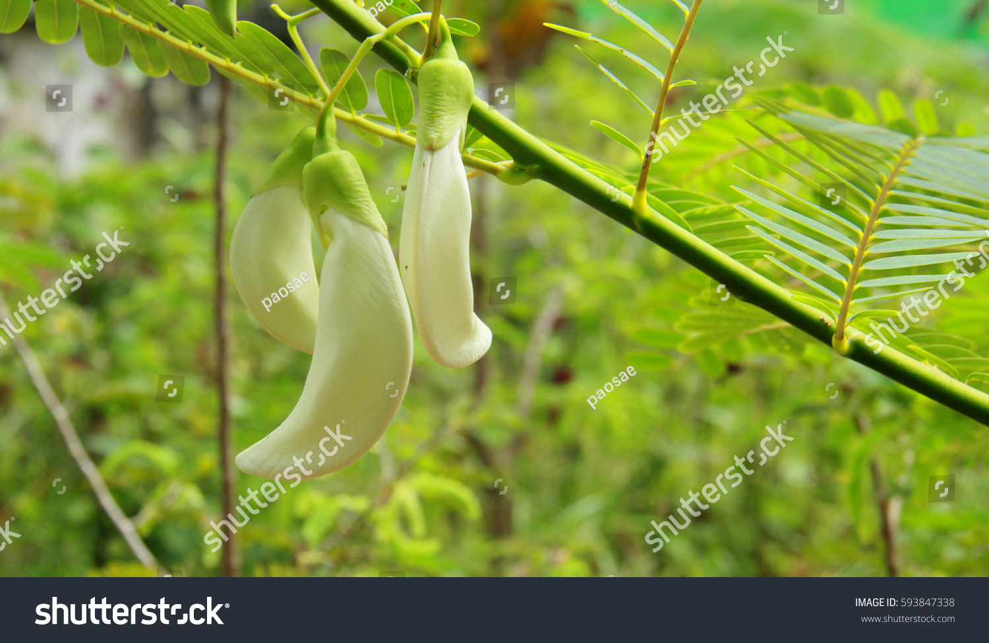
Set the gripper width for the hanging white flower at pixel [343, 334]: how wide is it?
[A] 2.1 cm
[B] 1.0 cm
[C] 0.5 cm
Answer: [A]
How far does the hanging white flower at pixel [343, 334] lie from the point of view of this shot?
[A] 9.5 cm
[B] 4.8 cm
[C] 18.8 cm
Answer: [C]
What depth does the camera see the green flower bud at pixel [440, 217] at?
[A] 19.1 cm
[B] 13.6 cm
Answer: [A]
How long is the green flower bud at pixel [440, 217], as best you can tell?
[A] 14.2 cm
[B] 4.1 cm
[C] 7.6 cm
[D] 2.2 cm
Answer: [C]
